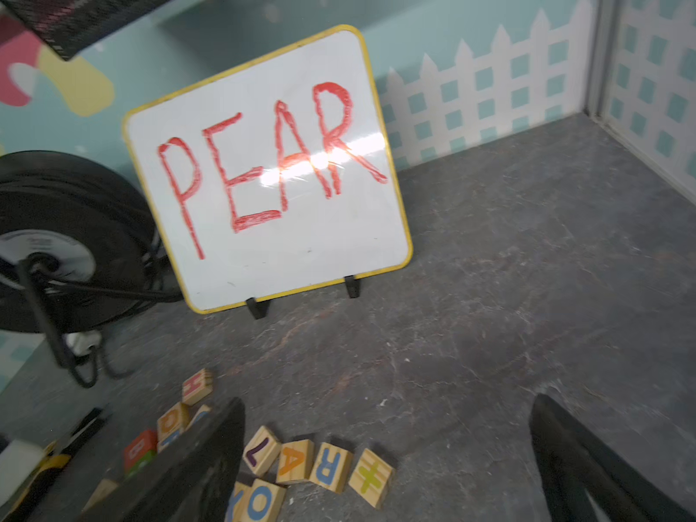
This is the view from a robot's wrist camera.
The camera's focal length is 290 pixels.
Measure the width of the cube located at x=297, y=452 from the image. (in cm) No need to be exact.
roughly 3 cm
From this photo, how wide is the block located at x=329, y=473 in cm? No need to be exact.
roughly 3 cm
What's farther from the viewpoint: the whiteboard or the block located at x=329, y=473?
the whiteboard
